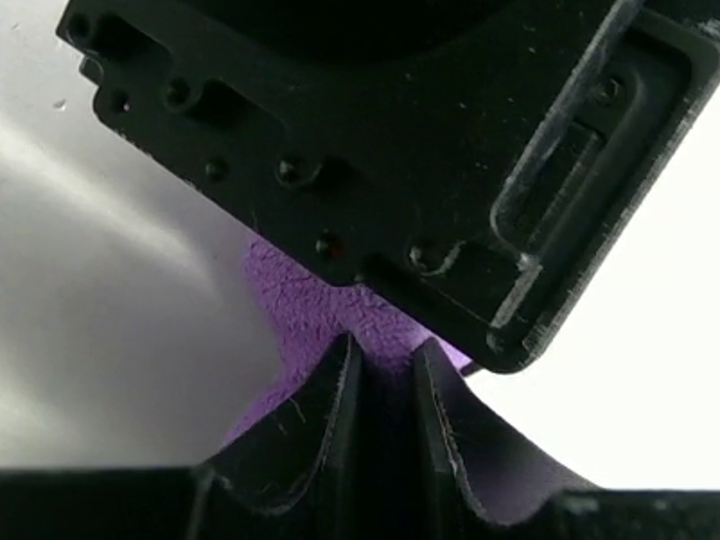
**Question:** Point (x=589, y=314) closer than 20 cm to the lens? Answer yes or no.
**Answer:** no

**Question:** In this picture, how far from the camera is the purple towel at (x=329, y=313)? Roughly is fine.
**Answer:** 14 cm

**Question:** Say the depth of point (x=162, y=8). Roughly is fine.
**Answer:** 9 cm

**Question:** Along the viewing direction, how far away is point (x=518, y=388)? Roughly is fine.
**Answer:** 25 cm

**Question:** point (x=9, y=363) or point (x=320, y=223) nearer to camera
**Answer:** point (x=320, y=223)

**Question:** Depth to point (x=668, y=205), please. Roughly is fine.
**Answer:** 31 cm

